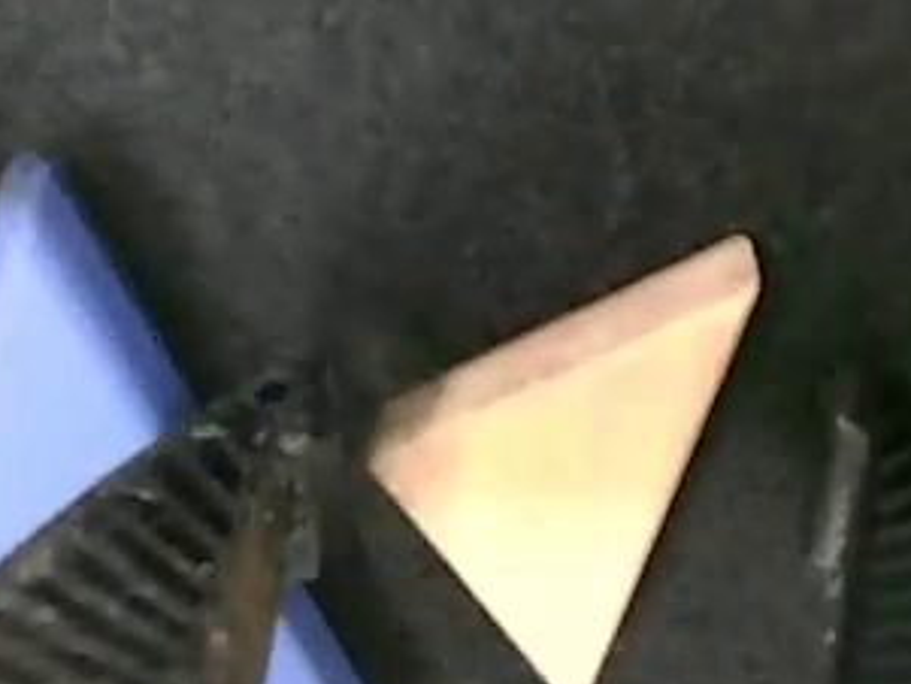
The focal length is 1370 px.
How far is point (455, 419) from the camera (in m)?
0.114
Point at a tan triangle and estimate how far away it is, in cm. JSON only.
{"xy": [540, 458], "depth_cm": 11.5}
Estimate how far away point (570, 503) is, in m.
0.118
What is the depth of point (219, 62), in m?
0.103
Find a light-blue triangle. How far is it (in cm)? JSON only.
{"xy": [62, 388], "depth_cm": 10.9}
